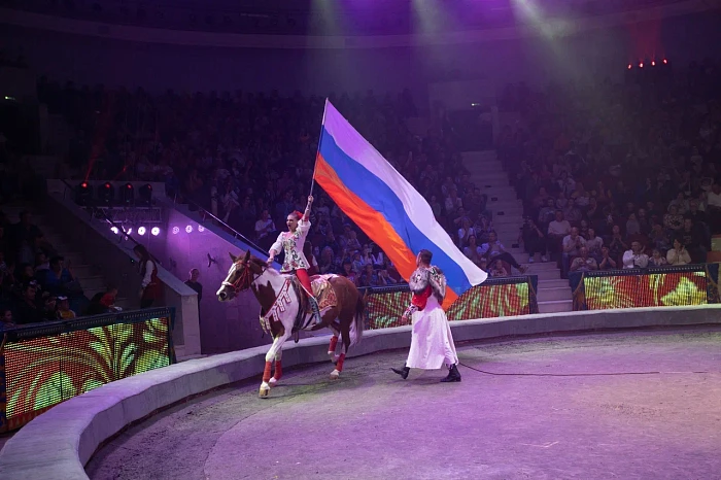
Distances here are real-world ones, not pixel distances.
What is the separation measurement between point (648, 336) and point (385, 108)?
1641 centimetres

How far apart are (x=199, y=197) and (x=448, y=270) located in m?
11.7

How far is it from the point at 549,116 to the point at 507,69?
4.54m

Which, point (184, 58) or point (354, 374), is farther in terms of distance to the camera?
point (184, 58)

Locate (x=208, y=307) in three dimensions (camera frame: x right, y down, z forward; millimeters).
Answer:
(-3903, 1733, 19594)

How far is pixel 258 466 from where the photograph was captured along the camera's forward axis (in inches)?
287

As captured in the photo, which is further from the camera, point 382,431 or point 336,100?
point 336,100

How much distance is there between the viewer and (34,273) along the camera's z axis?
52.2ft

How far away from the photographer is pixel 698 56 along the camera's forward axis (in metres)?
30.4

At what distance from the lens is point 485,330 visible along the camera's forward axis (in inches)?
626

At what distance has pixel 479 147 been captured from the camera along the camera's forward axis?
102ft

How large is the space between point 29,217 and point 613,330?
13642 millimetres

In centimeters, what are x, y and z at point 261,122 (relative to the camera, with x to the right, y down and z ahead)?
(-349, -414, 2677)

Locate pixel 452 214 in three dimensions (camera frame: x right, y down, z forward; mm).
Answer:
(2841, -778, 23500)

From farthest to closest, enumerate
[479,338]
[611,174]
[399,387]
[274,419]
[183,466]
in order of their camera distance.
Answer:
1. [611,174]
2. [479,338]
3. [399,387]
4. [274,419]
5. [183,466]

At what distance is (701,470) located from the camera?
6418mm

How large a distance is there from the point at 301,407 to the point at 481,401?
7.74ft

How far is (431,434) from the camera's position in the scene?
8234 mm

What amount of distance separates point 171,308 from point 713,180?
1768cm

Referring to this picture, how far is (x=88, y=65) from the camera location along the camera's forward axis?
2778 centimetres

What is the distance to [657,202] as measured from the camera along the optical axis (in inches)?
915

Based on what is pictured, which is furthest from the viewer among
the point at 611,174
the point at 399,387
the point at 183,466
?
the point at 611,174

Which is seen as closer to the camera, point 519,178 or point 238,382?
point 238,382
